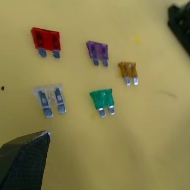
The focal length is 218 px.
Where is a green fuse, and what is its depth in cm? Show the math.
Location: (102, 100)
Edges: (100, 89), (105, 115)
Span in pixels = sqrt((105 - 100)^2 + (115 - 89)^2) = 26 px
True span: about 1.9 cm
Depth = focal length * true span / span in pixels = 218 * 1.9 / 26 = 15.9 cm
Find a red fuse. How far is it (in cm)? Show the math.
Location: (46, 39)
Edges: (34, 42), (60, 44)
Span in pixels = sqrt((60 - 34)^2 + (44 - 42)^2) = 26 px
True span: about 1.8 cm
Depth = focal length * true span / span in pixels = 218 * 1.8 / 26 = 15.1 cm
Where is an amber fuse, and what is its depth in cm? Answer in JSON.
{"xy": [128, 71], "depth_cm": 18.6}
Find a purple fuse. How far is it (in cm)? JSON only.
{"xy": [97, 48], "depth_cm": 17.3}
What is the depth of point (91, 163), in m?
0.138
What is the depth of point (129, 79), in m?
0.185
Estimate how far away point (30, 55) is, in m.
0.139
